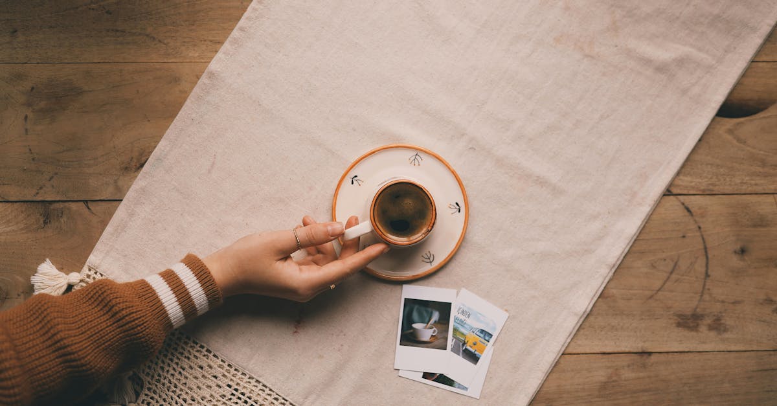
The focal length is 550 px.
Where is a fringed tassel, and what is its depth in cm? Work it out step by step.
Pixel: (52, 279)
Edges: (30, 279), (80, 280)
Apparent size = sqrt((80 - 30)^2 + (280 - 279)^2) = 50 px
True size: about 4.9 cm
Depth = focal length * true size / apparent size = 550 * 4.9 / 50 = 53.9 cm
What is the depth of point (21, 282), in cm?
55.4
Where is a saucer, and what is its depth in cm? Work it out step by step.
Pixel: (438, 188)
Edges: (368, 153), (445, 261)
Apparent size = sqrt((445 - 368)^2 + (261 - 153)^2) = 133 px
True size: about 13.1 cm
Depth = focal length * true size / apparent size = 550 * 13.1 / 133 = 54.2 cm
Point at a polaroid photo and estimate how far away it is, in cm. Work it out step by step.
Pixel: (472, 335)
Edges: (461, 383), (481, 298)
Apparent size = sqrt((481 - 461)^2 + (383 - 298)^2) = 87 px
True size: about 8.8 cm
Depth = focal length * true size / apparent size = 550 * 8.8 / 87 = 55.6 cm
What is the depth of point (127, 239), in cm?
55.5
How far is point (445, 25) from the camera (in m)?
0.576
